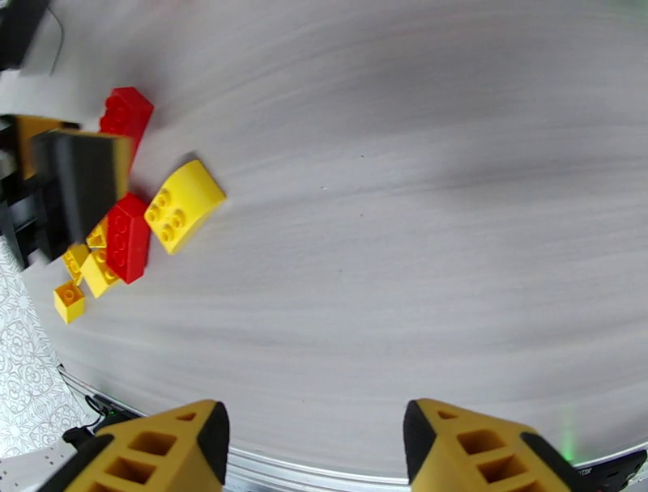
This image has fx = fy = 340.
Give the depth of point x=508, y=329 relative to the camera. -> 15.9 cm
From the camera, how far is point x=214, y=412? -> 8.0 cm
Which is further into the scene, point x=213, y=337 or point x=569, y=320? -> Point x=213, y=337
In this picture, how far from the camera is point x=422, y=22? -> 12.1 cm
